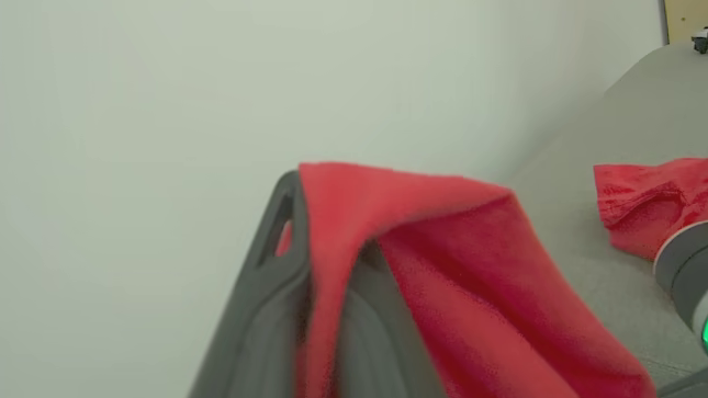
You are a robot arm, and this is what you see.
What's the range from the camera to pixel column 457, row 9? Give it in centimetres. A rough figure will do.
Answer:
108 centimetres.
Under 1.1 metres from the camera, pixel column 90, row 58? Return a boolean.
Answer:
True
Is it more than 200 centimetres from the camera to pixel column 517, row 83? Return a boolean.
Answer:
False
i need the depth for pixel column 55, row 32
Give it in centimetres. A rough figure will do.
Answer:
61 centimetres.
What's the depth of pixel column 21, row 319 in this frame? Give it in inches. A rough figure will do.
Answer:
25 inches.
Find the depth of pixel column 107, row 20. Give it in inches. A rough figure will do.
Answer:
25 inches.
